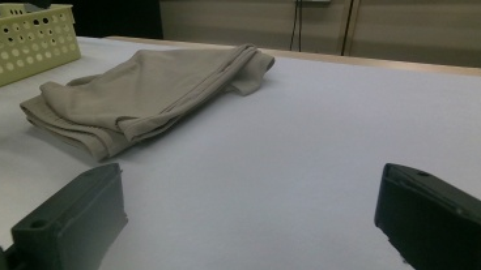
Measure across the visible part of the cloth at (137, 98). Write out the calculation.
Actual size ~ 24.5 cm
Edges: (48, 130), (266, 54)
Size in the image = sqrt((266 - 48)**2 + (130 - 54)**2) = 231 px
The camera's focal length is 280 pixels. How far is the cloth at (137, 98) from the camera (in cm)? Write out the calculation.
Distance from the camera = focal length * actual size / size in the image = 280 * 24.5 / 231 = 29.7 cm
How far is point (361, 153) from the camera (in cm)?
22.5
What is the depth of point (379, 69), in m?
0.362
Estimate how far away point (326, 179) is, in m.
0.203
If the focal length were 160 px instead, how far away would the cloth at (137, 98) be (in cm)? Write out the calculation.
Distance from the camera = focal length * actual size / size in the image = 160 * 24.5 / 231 = 17.0 cm
